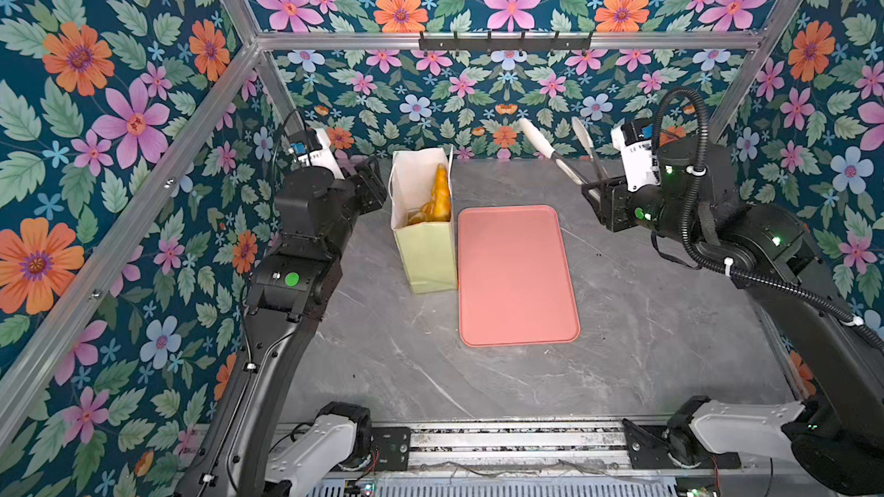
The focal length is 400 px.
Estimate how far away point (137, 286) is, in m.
0.67
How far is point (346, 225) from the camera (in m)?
0.54
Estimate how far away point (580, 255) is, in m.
1.02
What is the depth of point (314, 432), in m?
0.59
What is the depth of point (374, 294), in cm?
96.5
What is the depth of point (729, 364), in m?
0.87
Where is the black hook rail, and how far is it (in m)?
(455, 44), 0.937 m
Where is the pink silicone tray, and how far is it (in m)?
(516, 283), 0.972 m
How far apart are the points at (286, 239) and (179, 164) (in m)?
0.40
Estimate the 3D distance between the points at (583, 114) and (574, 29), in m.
0.26
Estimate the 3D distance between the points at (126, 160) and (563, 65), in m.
0.91
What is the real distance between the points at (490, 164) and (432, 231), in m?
0.50
